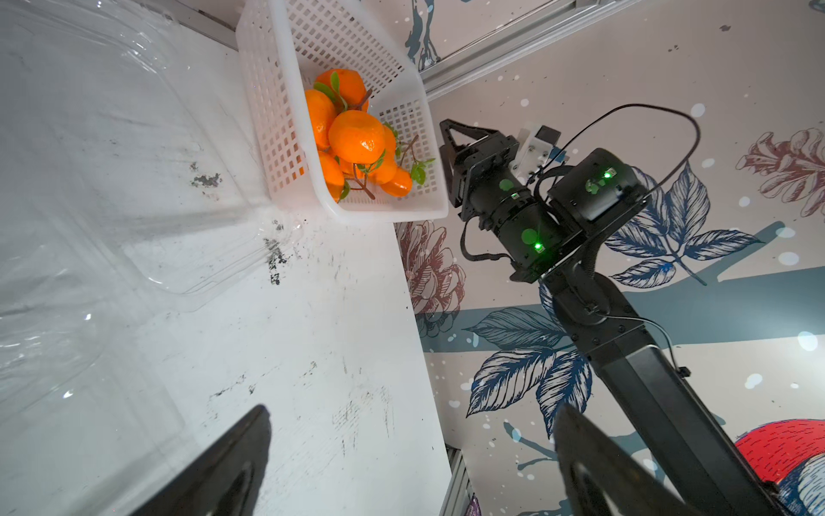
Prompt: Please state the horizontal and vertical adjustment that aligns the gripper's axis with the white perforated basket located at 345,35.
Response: The alignment correction needed for the white perforated basket located at 345,35 in the end effector's frame is 8.8 centimetres left and 15.6 centimetres up.

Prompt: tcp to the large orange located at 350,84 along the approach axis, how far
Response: In the gripper's forward direction, the gap from the tips to the large orange located at 350,84 measures 37.2 centimetres.

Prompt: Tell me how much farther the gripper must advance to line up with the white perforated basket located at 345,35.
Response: Only counting the approach direction, the white perforated basket is forward of the fingertip plane by 40.9 centimetres.

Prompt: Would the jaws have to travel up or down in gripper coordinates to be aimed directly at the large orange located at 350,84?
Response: For pointing at the large orange located at 350,84, the required vertical shift in the gripper's frame is up.

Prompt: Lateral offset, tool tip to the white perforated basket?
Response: The left/right gap between the gripper fingers and the white perforated basket measures 8.8 centimetres left.

